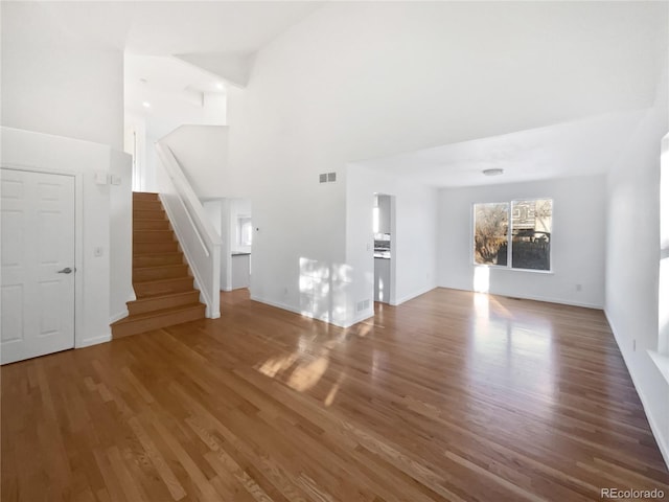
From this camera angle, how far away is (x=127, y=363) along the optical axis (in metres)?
3.25

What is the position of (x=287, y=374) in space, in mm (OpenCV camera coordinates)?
(-481, 1282, 3016)

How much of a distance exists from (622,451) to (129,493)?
3.14 metres

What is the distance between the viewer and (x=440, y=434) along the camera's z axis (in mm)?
2141

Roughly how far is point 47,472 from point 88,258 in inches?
105

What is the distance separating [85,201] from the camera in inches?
143

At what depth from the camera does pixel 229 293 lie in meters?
6.89

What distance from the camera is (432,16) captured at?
334cm

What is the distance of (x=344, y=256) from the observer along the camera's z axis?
176 inches

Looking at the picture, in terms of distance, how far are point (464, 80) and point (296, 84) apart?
2.93 m

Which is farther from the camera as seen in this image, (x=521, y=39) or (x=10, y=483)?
(x=521, y=39)

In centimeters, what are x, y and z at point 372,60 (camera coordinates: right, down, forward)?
(51, -255, 390)

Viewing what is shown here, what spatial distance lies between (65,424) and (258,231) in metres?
4.14

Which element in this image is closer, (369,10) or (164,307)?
(369,10)

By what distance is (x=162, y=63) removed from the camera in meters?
6.29

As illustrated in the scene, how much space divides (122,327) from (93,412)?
76.9 inches

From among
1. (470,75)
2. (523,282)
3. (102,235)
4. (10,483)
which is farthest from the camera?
(523,282)

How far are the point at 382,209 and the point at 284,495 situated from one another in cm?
549

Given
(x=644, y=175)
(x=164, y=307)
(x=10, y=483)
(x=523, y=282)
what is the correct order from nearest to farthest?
(x=10, y=483) < (x=644, y=175) < (x=164, y=307) < (x=523, y=282)

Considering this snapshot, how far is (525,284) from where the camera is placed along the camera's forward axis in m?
6.26

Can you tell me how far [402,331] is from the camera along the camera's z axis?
171 inches

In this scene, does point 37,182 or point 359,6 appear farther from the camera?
point 359,6

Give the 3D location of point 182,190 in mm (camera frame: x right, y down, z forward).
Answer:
(-3016, -1192, 5777)
